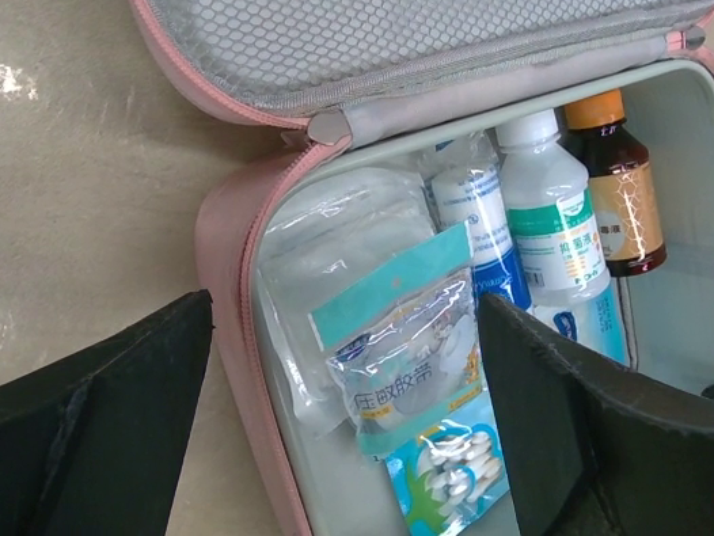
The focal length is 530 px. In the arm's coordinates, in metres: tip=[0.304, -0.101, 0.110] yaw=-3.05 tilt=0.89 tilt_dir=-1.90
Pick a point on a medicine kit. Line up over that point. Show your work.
Medicine kit: at (383, 23)
Spot straight below the gripper: (252, 258)
Error right in the picture ~ 0.023 m
Error up in the picture ~ 0.085 m
Picture right, in the arm's axes = (cos(yaw), sin(yaw)) = (cos(-3.05), sin(-3.05)) = (-0.996, -0.091)
Picture up, in the arm's axes = (-sin(yaw), cos(yaw)) = (0.091, -0.996)
Move = error right * picture right + error up * picture up = 0.023 * (-0.996, -0.091) + 0.085 * (0.091, -0.996) = (-0.015, -0.087) m
Target = tip + move = (0.304, -0.101) + (-0.015, -0.087) = (0.289, -0.188) m
Length of the move = sqrt((-0.015)**2 + (-0.087)**2) = 0.088 m
Lined up before the move (within 0.02 m)? 0.088 >= 0.02, so no
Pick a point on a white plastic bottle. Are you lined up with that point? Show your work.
White plastic bottle: at (546, 196)
Spot straight below the gripper: (252, 258)
Error right in the picture ~ 0.127 m
Error up in the picture ~ 0.027 m
Picture right, in the arm's axes = (cos(yaw), sin(yaw)) = (cos(-3.05), sin(-3.05)) = (-0.996, -0.091)
Picture up, in the arm's axes = (-sin(yaw), cos(yaw)) = (0.091, -0.996)
Move = error right * picture right + error up * picture up = 0.127 * (-0.996, -0.091) + 0.027 * (0.091, -0.996) = (-0.124, -0.038) m
Target = tip + move = (0.304, -0.101) + (-0.124, -0.038) = (0.180, -0.139) m
Length of the move = sqrt((-0.124)**2 + (-0.038)**2) = 0.130 m
Lined up (within 0.02 m)? 0.130 >= 0.02, so no
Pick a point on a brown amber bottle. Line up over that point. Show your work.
Brown amber bottle: at (615, 159)
Spot straight below the gripper: (252, 258)
Error right in the picture ~ 0.176 m
Error up in the picture ~ 0.047 m
Picture right, in the arm's axes = (cos(yaw), sin(yaw)) = (cos(-3.05), sin(-3.05)) = (-0.996, -0.091)
Picture up, in the arm's axes = (-sin(yaw), cos(yaw)) = (0.091, -0.996)
Move = error right * picture right + error up * picture up = 0.176 * (-0.996, -0.091) + 0.047 * (0.091, -0.996) = (-0.171, -0.063) m
Target = tip + move = (0.304, -0.101) + (-0.171, -0.063) = (0.133, -0.164) m
Length of the move = sqrt((-0.171)**2 + (-0.063)**2) = 0.182 m
Lined up before the move (within 0.02 m)? 0.182 >= 0.02, so no
